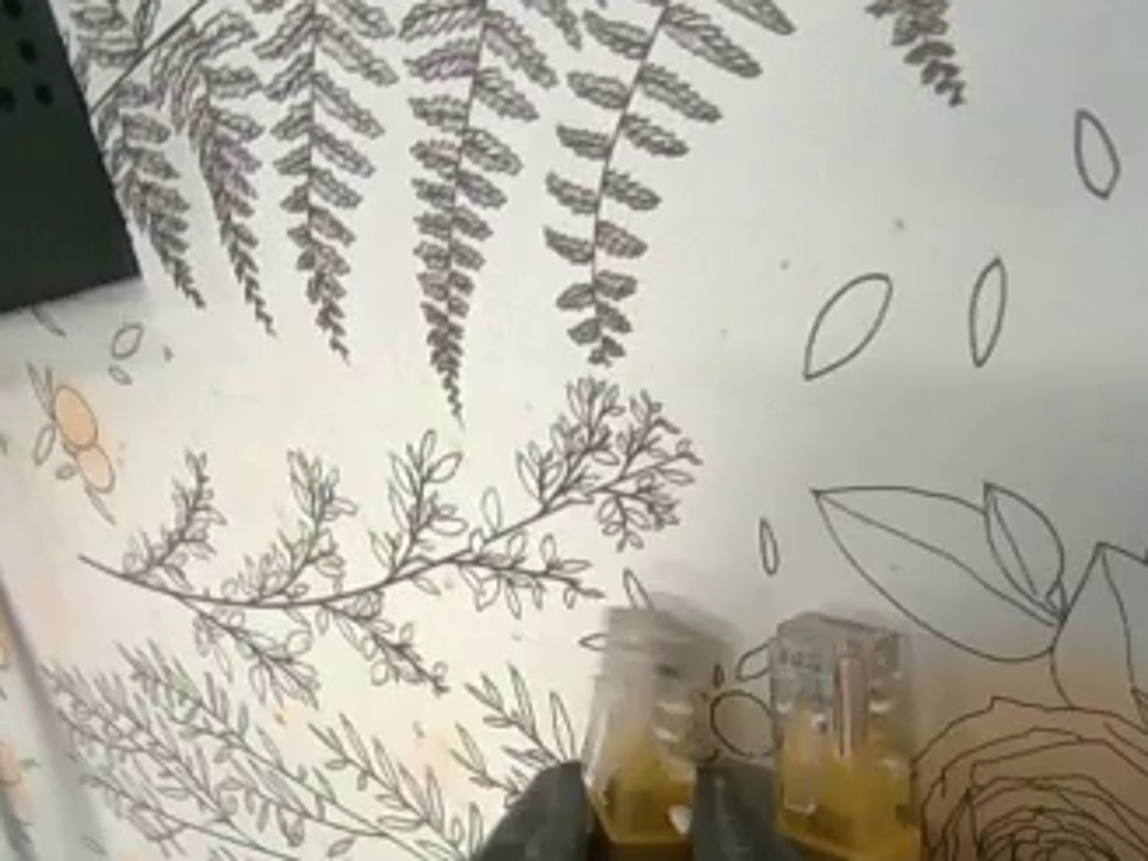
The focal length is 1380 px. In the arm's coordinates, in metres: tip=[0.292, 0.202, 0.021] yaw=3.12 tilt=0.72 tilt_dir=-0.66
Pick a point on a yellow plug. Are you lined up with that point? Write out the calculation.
Yellow plug: at (841, 687)
Going straight down, the gripper lands at: (639, 801)
Offset right in the image ≈ 0.021 m
Offset up in the image ≈ 0.018 m
Image right, in the arm's axes = (cos(yaw), sin(yaw)) = (cos(3.12), sin(3.12)) = (-1.000, 0.022)
Image up, in the arm's axes = (-sin(yaw), cos(yaw)) = (-0.022, -1.000)
Move = offset right × image right + offset up × image up = 0.021 × (-1.000, 0.022) + 0.018 × (-0.022, -1.000) = (-0.021, -0.018) m
Goal = tip + move = (0.292, 0.202) + (-0.021, -0.018) = (0.271, 0.184) m
Length of the move = √((-0.021)² + (-0.018)²) = 0.028 m
Lined up (within 0.02 m)? 0.028 ≥ 0.02, so no
